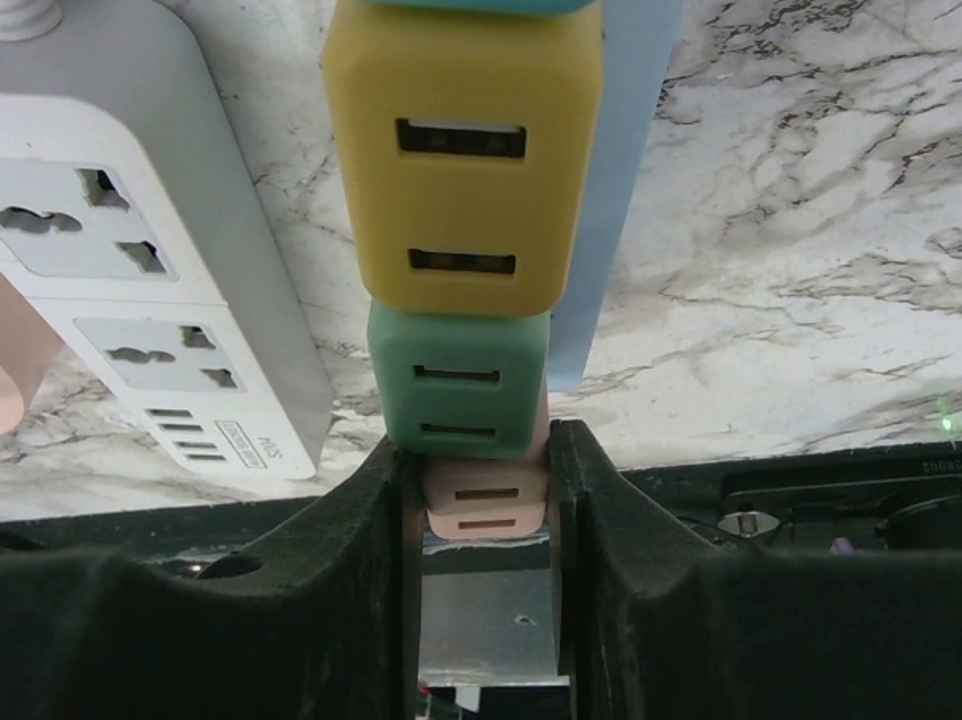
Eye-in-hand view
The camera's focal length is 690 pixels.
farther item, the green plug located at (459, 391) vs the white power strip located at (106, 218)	The white power strip.
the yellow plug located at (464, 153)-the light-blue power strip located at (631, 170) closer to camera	The yellow plug.
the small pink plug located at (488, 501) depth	13.3 cm.
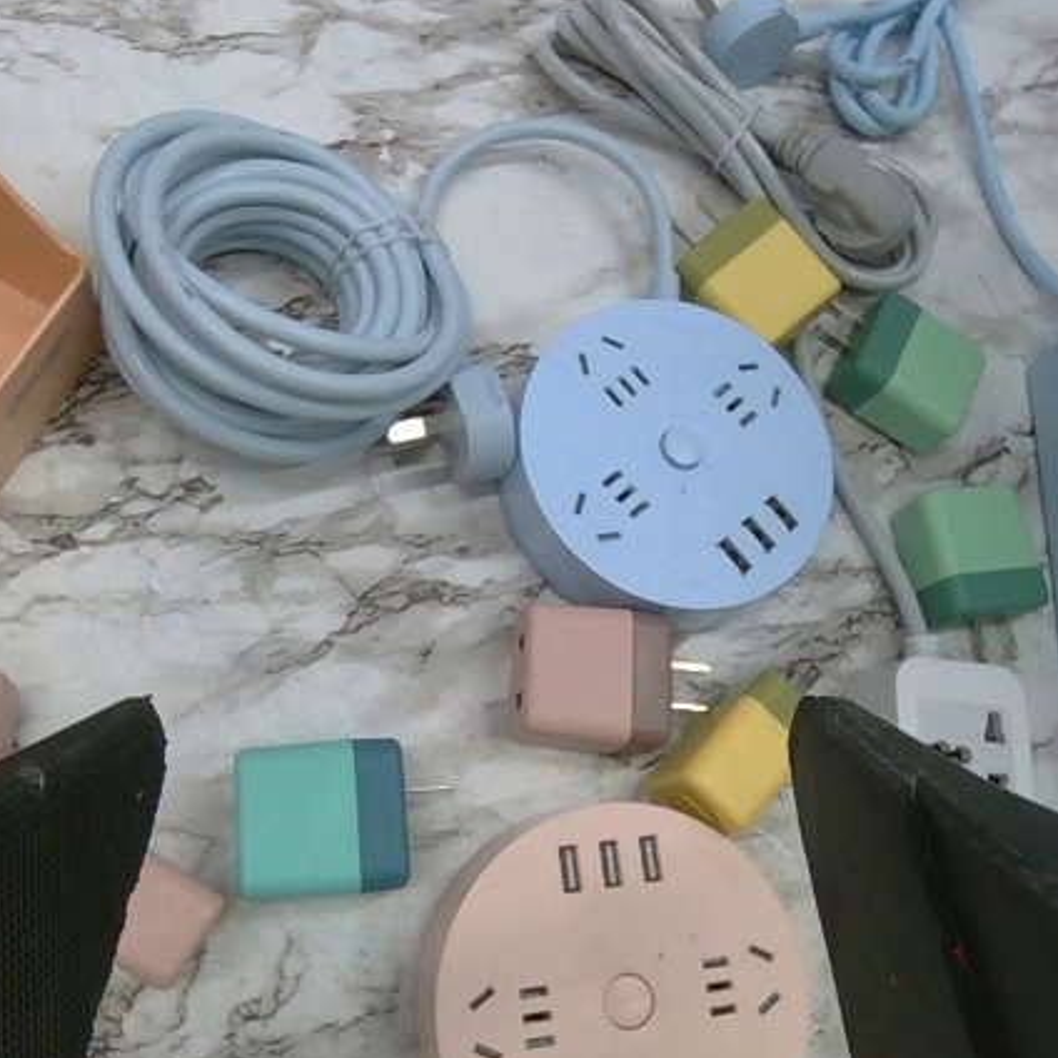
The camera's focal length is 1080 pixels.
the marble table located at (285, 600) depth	32.9 cm.
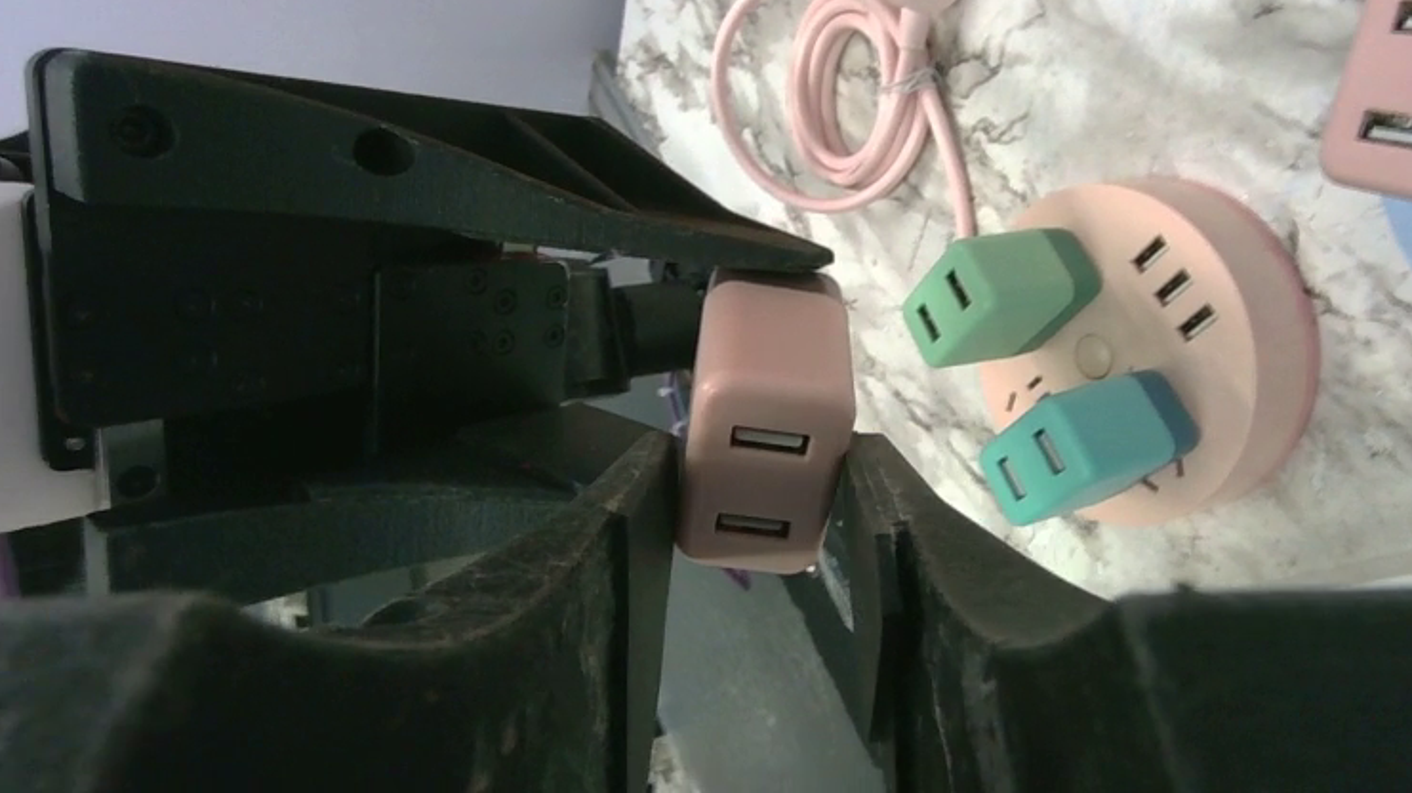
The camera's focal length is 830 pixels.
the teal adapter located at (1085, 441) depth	21.2 cm.
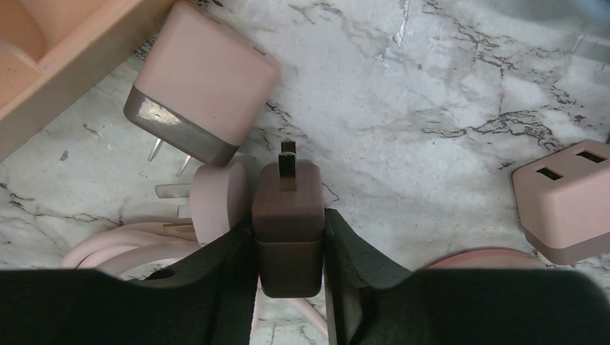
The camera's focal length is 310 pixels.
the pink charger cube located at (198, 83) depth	10.3 cm.
